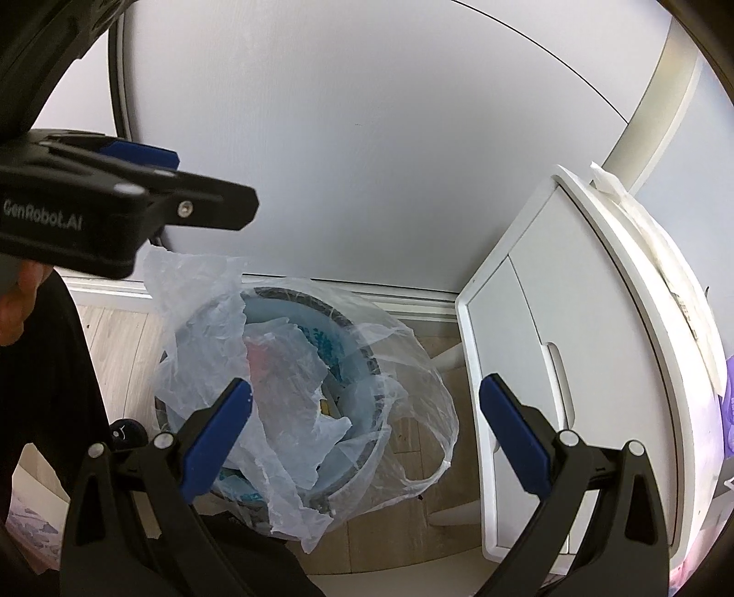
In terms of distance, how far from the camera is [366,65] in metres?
0.243

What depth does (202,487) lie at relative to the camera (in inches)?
2.41

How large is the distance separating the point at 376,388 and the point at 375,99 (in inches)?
13.84

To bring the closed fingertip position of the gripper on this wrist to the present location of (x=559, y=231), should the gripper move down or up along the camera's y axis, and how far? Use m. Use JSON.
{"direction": "up", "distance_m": 0.119}

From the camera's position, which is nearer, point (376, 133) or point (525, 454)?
point (525, 454)

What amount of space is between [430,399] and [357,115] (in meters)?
0.368

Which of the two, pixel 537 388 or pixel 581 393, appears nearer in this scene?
pixel 581 393

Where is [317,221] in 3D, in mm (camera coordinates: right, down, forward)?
(-77, -142, 456)

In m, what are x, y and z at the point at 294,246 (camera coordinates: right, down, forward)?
(-0.127, -0.109, 0.503)

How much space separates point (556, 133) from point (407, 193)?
0.267 m

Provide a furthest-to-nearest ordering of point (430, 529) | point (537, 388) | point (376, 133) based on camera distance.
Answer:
1. point (430, 529)
2. point (376, 133)
3. point (537, 388)

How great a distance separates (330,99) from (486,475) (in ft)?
1.730

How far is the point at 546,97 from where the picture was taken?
246 mm

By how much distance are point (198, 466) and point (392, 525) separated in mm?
580

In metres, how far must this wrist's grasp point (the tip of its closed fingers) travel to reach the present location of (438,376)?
0.218

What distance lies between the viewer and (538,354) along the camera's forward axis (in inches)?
10.98

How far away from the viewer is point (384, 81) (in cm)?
26.2

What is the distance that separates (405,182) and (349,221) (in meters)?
0.117

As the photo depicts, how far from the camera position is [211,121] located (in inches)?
11.27

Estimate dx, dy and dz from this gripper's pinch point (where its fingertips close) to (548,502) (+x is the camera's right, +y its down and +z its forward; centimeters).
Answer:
(4.3, 1.0, -8.6)

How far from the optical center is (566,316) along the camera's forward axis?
240mm

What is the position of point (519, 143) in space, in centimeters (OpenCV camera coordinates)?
(23.1, -23.9, 31.9)

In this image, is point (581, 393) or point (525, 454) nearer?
point (525, 454)

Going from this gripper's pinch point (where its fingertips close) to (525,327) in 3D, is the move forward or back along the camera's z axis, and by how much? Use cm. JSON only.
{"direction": "forward", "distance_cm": 18.0}

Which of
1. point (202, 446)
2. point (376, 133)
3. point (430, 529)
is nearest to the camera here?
point (202, 446)

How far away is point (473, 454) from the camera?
0.571 meters

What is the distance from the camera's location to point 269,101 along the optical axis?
276mm
